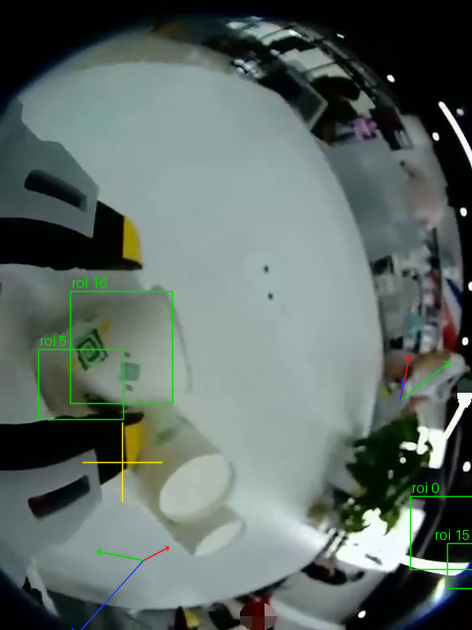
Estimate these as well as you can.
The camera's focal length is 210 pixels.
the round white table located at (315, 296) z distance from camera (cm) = 33.6
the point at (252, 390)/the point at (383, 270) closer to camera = point at (252, 390)
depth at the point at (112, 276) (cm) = 14.1
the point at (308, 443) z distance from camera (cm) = 34.9
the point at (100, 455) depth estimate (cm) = 6.3
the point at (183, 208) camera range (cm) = 17.5
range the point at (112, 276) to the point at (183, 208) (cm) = 9.8
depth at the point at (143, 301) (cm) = 10.4
